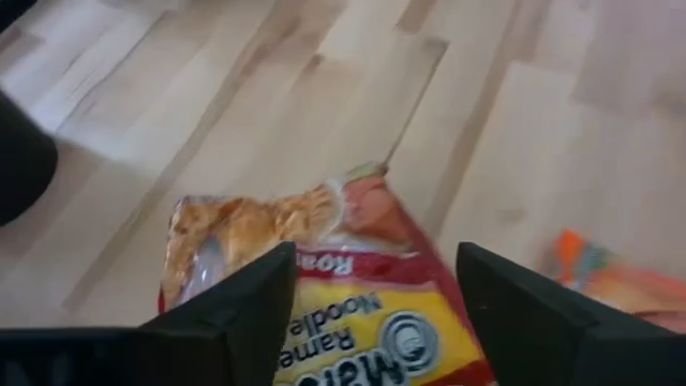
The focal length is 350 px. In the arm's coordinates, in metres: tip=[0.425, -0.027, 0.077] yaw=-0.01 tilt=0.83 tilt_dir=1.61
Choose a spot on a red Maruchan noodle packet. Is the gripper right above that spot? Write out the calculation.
Red Maruchan noodle packet: at (322, 290)
Going straight down, the gripper lands at: (376, 280)
Offset right in the picture ≈ -0.021 m
Offset up in the picture ≈ -0.003 m
Picture right, in the arm's axes = (cos(yaw), sin(yaw)) = (cos(-0.01), sin(-0.01)) = (1.000, -0.010)
Picture up, in the arm's axes = (-sin(yaw), cos(yaw)) = (0.010, 1.000)
Move = offset right × picture right + offset up × picture up = -0.021 × (1.000, -0.010) + (-0.003) × (0.010, 1.000) = (-0.021, -0.003) m
Goal = tip + move = (0.425, -0.027) + (-0.021, -0.003) = (0.404, -0.030) m
Length of the move = √((-0.021)² + (-0.003)²) = 0.021 m
Lined up (within 0.02 m)? 0.021 ≥ 0.02, so no
